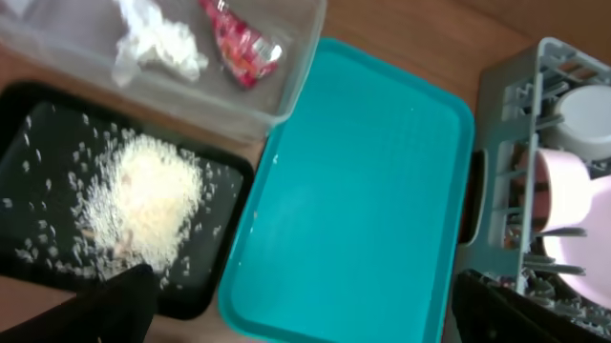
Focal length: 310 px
how far left-right is the teal tray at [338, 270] relative to the hand
Roughly is fine.
right 4 centimetres
How far does the white tissue at [158, 41] sit to either side of the jaws? Roughly is fine.
left 17 centimetres
Side of the red snack wrapper with respect to the end effector: left or right?
left
